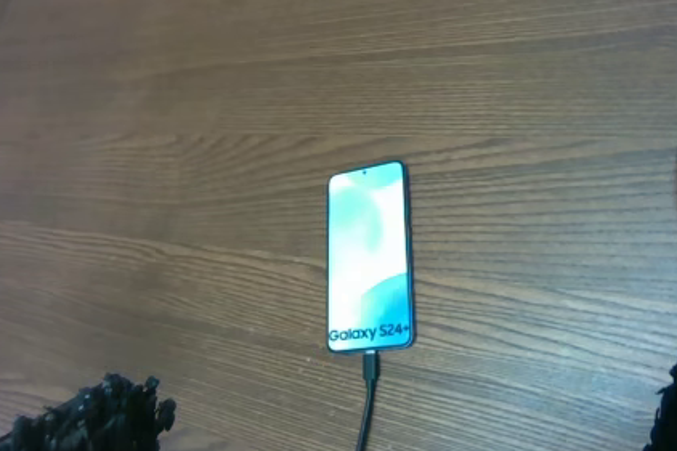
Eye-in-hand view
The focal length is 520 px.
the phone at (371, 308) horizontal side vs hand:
Left
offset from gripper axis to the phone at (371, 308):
Left: 3 cm, down: 17 cm
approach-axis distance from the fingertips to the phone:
28 cm
